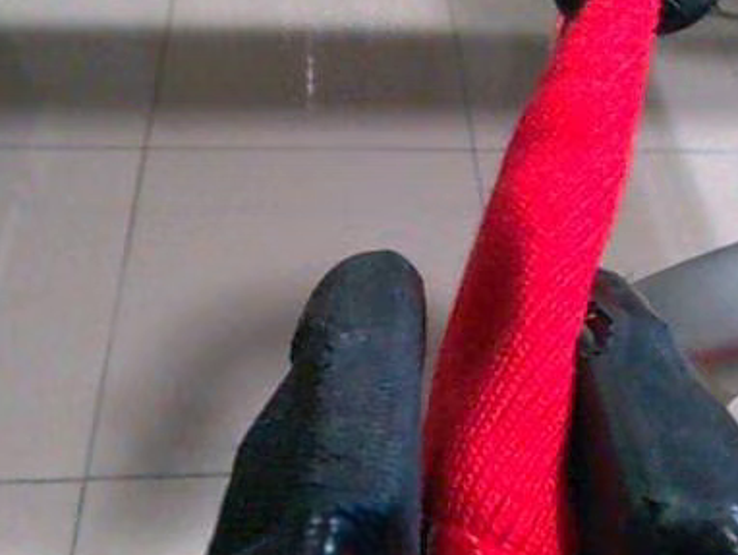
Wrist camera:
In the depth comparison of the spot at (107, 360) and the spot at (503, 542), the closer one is the spot at (503, 542).
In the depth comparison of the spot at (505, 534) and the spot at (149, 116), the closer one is the spot at (505, 534).
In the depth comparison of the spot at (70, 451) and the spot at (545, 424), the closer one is the spot at (545, 424).
